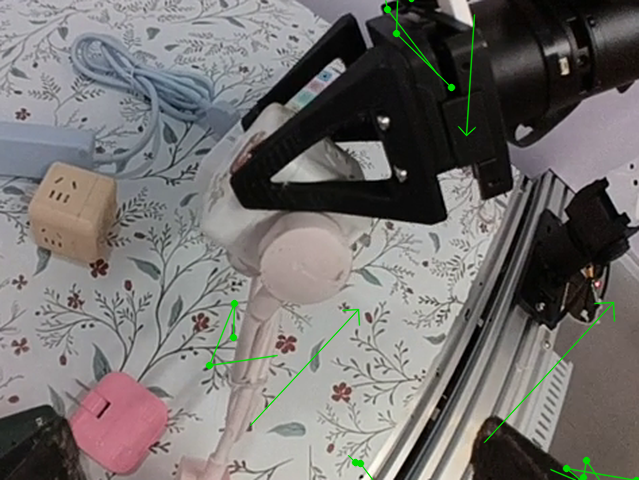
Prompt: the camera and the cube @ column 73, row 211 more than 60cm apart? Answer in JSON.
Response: {"answer": false}

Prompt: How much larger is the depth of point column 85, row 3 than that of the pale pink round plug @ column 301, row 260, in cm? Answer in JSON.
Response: {"answer_cm": 34.1}

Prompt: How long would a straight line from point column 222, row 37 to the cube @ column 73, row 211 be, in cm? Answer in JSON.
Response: {"answer_cm": 37.4}

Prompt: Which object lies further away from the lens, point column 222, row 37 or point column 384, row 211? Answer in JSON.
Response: {"answer": "point column 222, row 37"}

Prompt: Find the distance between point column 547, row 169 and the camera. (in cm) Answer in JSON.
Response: {"answer_cm": 72.6}

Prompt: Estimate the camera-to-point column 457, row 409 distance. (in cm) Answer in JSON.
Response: {"answer_cm": 40.8}

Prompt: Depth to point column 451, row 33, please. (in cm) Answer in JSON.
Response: {"answer_cm": 14.1}

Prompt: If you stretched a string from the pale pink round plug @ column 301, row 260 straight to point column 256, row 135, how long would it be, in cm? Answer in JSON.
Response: {"answer_cm": 6.0}

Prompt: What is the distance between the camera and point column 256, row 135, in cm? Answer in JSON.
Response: {"answer_cm": 19.5}

